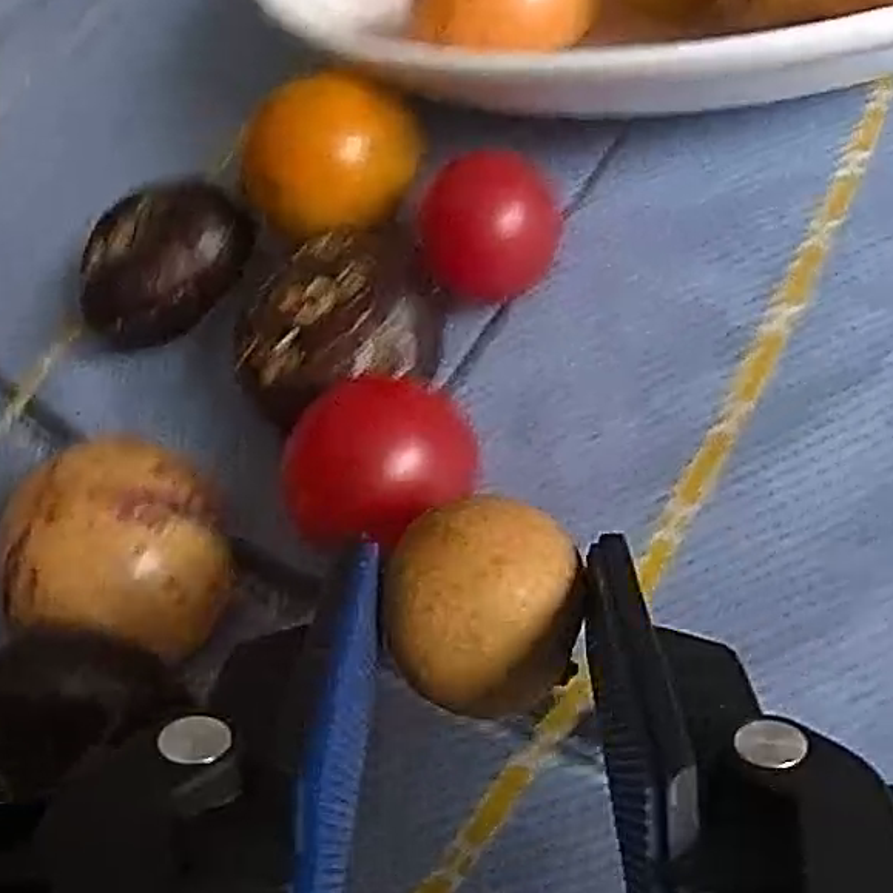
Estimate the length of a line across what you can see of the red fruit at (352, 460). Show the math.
Real span ~ 3.1 cm
Opposite edges: (282, 466), (478, 452)
Span in the image = sqrt((478 - 282)**2 + (466 - 452)**2) = 196 px
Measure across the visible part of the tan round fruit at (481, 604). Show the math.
Real span ~ 2.9 cm
Opposite edges: (481, 494), (481, 719)
Span in the image = 719 - 494 = 225 px
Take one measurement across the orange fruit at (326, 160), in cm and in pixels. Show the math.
Real span ~ 3.6 cm
Opposite edges: (282, 233), (374, 83)
Span in the image = sqrt((374 - 282)**2 + (233 - 83)**2) = 176 px
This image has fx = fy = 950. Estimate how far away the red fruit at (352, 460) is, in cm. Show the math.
Distance = focal length * real span / span in the image = 950 * 3.1 / 196 = 15.0 cm
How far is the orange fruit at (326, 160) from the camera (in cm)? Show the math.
Distance = focal length * real span / span in the image = 950 * 3.6 / 176 = 19.4 cm
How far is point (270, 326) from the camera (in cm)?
17.1
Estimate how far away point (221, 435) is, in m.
0.188
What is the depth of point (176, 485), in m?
0.153
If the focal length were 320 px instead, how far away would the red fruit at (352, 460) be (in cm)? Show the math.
Distance = focal length * real span / span in the image = 320 * 3.1 / 196 = 5.1 cm
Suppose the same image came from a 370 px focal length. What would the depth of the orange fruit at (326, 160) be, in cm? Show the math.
Distance = focal length * real span / span in the image = 370 * 3.6 / 176 = 7.6 cm
